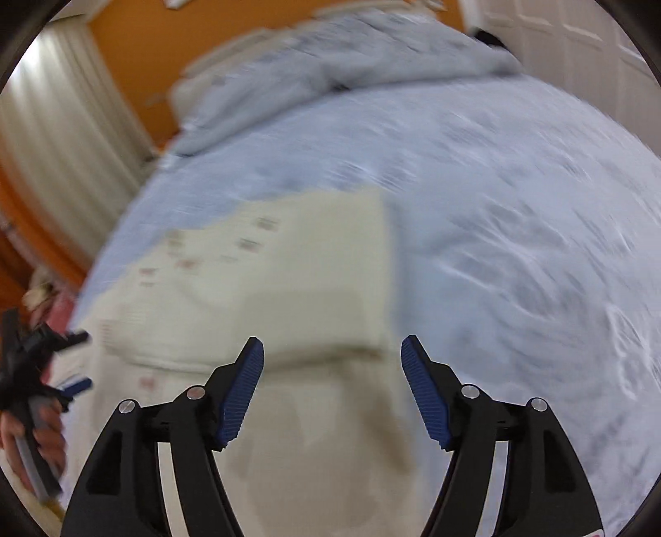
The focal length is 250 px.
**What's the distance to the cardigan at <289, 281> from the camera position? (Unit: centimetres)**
about 23.4 centimetres

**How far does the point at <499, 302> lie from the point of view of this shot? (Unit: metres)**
about 0.164 metres

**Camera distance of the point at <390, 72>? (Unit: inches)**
about 22.8 inches

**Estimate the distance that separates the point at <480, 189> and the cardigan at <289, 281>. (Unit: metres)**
about 0.229 metres

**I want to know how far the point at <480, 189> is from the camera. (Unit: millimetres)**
about 241 millimetres

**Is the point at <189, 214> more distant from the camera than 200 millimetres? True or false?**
true

